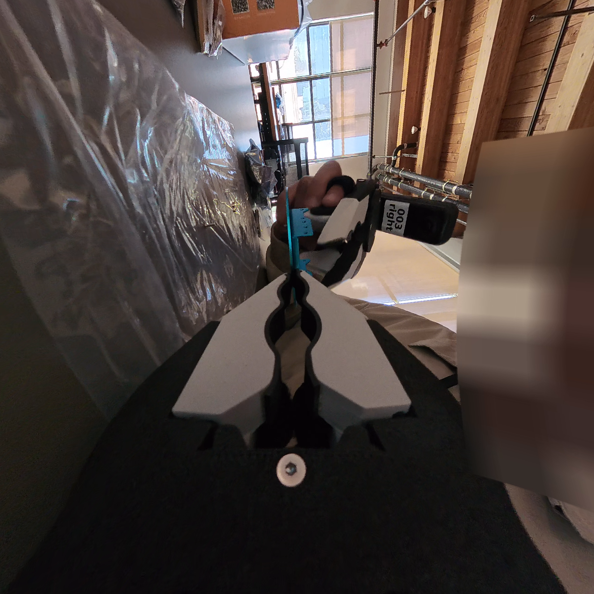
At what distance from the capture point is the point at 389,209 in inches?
11.67

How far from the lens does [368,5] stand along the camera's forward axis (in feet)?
14.650

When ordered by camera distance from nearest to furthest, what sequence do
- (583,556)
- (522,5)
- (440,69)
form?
1. (583,556)
2. (522,5)
3. (440,69)

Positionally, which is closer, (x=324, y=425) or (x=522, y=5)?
(x=324, y=425)

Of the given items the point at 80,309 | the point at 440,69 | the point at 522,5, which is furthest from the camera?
the point at 440,69

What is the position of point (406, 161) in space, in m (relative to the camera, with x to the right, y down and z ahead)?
(2.178, -2.701, 4.963)

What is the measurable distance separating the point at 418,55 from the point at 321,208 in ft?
19.846

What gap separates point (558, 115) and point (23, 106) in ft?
11.203

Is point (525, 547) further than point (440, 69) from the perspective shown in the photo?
No

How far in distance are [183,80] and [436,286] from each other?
124.69 inches

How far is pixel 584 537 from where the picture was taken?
0.594 ft

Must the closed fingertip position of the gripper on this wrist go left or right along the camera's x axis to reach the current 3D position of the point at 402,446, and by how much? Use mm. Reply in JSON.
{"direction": "right", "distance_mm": 24}

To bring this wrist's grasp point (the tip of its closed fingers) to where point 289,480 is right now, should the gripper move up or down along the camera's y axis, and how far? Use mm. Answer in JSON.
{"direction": "down", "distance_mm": 51}

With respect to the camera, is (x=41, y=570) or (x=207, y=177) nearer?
(x=41, y=570)

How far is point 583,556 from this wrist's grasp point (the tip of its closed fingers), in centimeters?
28.4

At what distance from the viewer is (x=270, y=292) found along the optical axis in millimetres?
111

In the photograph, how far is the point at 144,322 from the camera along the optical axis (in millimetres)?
92

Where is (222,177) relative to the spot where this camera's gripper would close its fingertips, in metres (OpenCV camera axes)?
(-0.067, -0.094, 0.072)

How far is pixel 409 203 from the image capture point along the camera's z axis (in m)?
0.278

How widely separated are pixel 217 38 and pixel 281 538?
341mm

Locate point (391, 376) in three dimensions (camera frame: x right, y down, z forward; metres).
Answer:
(0.028, 0.024, 0.074)

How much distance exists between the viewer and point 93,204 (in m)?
0.074

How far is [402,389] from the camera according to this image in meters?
0.070

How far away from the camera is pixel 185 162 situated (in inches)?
5.79

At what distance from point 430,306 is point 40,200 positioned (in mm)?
2905

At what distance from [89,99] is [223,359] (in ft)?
0.302

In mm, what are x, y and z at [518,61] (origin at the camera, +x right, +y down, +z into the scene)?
(2420, -2583, 2728)
